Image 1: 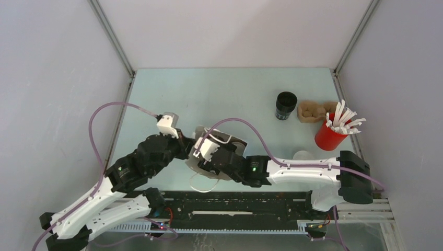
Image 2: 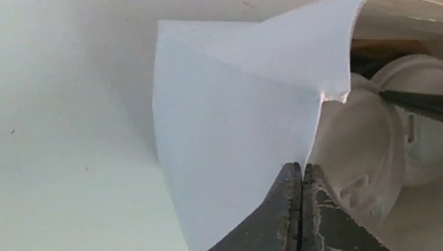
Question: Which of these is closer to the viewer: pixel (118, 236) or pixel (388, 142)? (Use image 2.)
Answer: Pixel (388, 142)

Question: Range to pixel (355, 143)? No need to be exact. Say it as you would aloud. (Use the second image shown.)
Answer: Two hundred thirty-five millimetres

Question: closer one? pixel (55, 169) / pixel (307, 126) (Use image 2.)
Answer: Pixel (307, 126)

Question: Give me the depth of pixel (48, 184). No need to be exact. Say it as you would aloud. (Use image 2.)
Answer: Three hundred seventy-three millimetres

